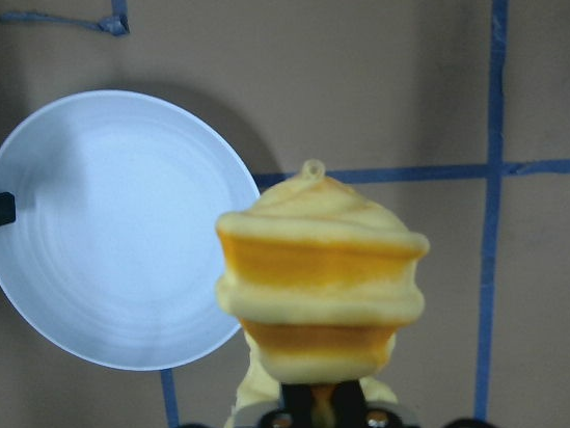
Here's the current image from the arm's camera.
Query: Could you estimate how far the bread at (320, 269) is from the camera?
(A) 7.7 cm
(B) 12.5 cm
Result: B
Query: Could you estimate how far the spot at pixel (146, 99) is from the camera?
(A) 292.9 cm
(B) 137.1 cm
(C) 64.2 cm
(D) 30.0 cm
Result: D
Query: Could you estimate how far the plate at (110, 228) is from the camera?
(A) 203.5 cm
(B) 63.3 cm
(C) 113.5 cm
(D) 35.3 cm
Result: D
Query: Could you estimate how far the spot at pixel (562, 343) is from the camera?
(A) 36.2 cm
(B) 19.0 cm
Result: A
Query: Could you estimate how far the spot at pixel (306, 199) is from the camera?
(A) 23.2 cm
(B) 39.8 cm
(C) 13.6 cm
Result: C
Query: Could you estimate how far the spot at pixel (163, 288) is from the camera?
(A) 18.8 cm
(B) 36.4 cm
Result: B
Query: Quick one: depth of the spot at pixel (21, 412)?
(A) 75.4 cm
(B) 40.5 cm
Result: B
